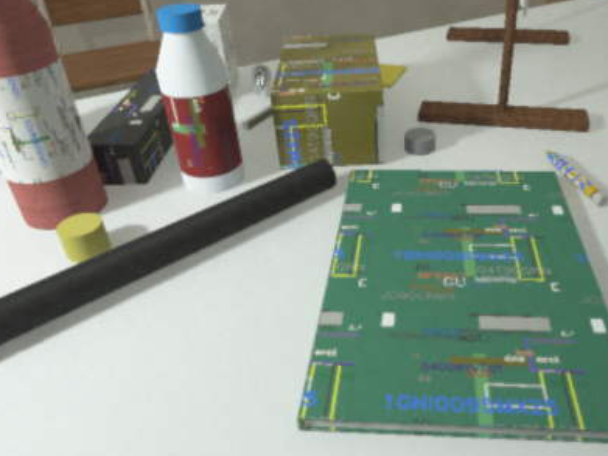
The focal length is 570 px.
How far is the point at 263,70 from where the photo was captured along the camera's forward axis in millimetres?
654

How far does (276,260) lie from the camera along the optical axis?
1.279 feet

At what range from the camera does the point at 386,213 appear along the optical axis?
406 millimetres

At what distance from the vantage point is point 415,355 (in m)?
0.295

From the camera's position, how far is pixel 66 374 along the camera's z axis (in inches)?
12.90

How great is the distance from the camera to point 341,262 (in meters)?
0.366

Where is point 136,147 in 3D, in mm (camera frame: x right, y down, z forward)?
(-131, -65, 474)

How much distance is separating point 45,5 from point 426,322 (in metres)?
2.501

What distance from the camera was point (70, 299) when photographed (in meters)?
0.356

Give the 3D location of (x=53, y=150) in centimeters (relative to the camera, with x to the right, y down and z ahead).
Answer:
(-17.0, -5.4, 41.9)

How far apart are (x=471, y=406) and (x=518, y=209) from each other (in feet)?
0.586

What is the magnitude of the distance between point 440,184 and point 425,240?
0.075 meters

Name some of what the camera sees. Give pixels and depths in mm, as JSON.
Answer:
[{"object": "cylinder", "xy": [83, 237], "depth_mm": 401}, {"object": "box", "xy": [328, 101], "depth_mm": 456}, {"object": "bottle", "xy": [198, 103], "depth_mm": 428}, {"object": "cap", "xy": [420, 140], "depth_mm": 485}]

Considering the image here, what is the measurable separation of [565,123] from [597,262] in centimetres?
19.7

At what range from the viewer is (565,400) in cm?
26.0
